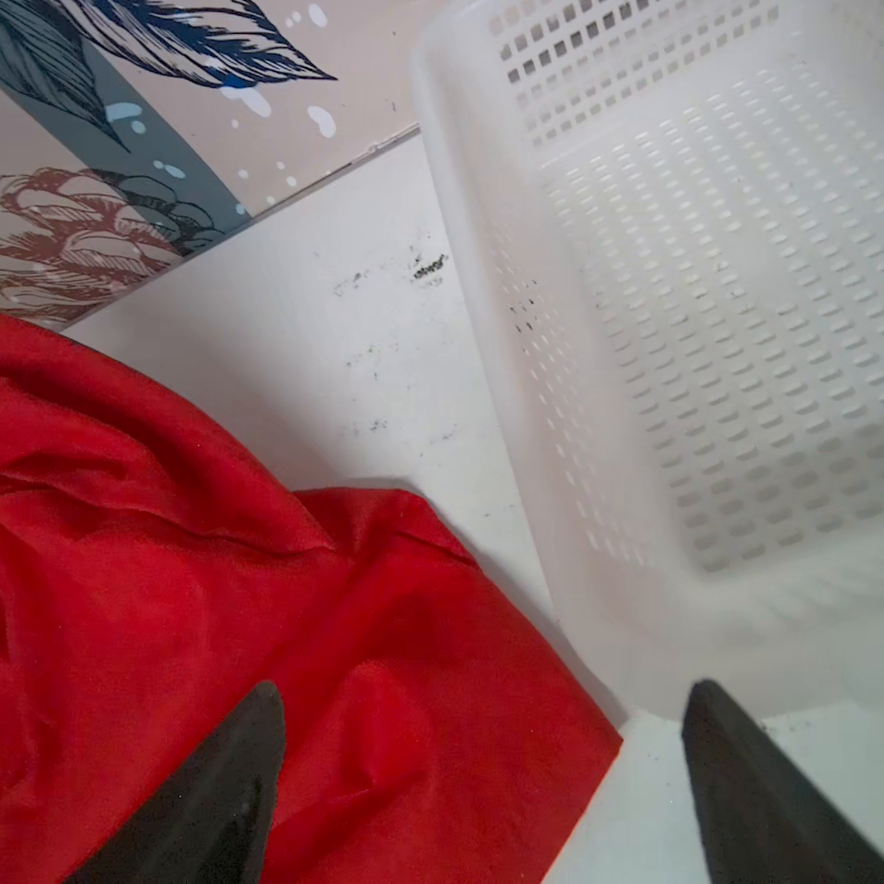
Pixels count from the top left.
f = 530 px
How far should the hand move laterally to line up with the red cloth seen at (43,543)?
[1] right: 22 cm
[2] left: 22 cm
[2]
Going 9 cm along the direction the fingers point: short of the red cloth still?
[1] No
[2] Yes
[2]
